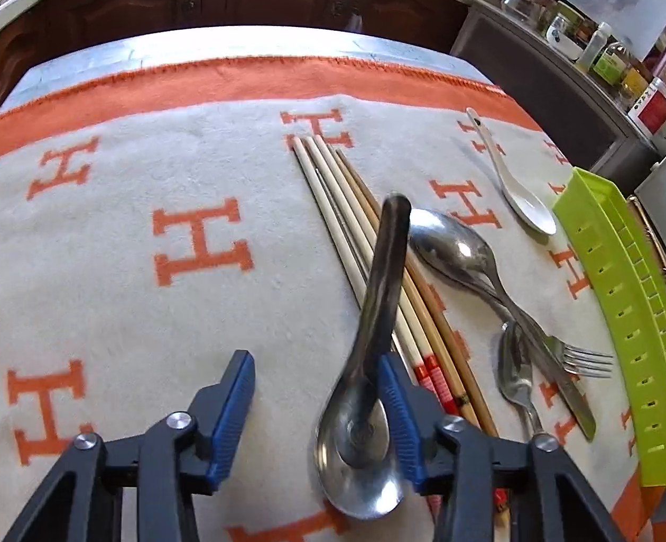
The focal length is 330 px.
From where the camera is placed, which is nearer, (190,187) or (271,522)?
(271,522)

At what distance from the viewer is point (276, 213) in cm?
16.4

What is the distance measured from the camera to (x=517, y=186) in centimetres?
23.5

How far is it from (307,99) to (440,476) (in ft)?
0.82

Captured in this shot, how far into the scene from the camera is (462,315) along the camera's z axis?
162 millimetres

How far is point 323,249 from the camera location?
6.34 inches

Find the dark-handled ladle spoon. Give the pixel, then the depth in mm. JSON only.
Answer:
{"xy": [361, 428], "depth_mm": 116}

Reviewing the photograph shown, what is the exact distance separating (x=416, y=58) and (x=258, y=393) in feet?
1.45

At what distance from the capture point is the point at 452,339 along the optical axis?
14.9 cm

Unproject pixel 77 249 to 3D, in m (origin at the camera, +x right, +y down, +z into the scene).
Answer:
(-0.126, -0.012, 0.125)

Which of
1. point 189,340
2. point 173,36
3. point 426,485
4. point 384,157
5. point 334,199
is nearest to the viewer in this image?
point 426,485

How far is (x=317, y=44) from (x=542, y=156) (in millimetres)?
290

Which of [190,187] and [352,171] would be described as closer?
[190,187]

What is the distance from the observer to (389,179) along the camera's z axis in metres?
0.20

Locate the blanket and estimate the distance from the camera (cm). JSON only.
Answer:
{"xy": [102, 248], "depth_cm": 12.9}

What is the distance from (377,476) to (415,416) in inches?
1.79

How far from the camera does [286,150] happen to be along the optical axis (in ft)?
0.63

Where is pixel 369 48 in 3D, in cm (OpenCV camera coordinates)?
(4.9, -27.6, 33.6)

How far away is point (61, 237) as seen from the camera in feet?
0.41

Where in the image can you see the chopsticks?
[367, 248]
